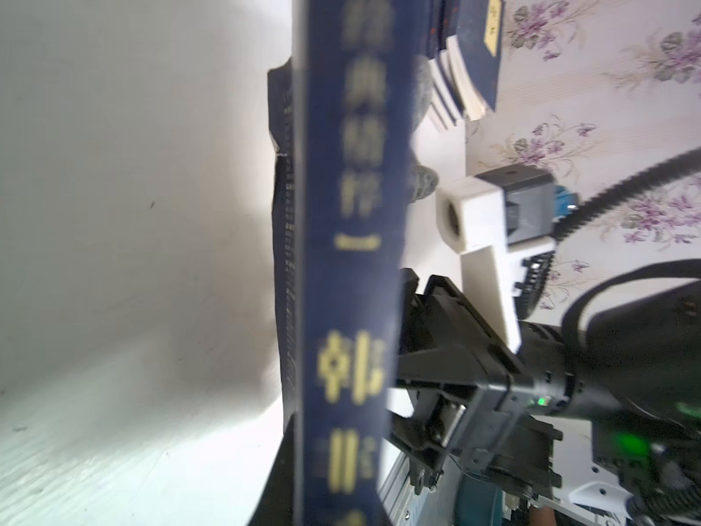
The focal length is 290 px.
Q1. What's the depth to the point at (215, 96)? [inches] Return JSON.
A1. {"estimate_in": 5.7}

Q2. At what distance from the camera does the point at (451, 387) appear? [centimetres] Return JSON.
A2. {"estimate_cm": 16.2}

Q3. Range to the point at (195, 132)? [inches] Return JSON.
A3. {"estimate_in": 5.3}

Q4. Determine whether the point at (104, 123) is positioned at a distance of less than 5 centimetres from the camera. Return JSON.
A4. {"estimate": false}

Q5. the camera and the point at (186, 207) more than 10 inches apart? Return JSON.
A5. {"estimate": false}

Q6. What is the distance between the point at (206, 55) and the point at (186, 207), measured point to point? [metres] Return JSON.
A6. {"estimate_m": 0.072}

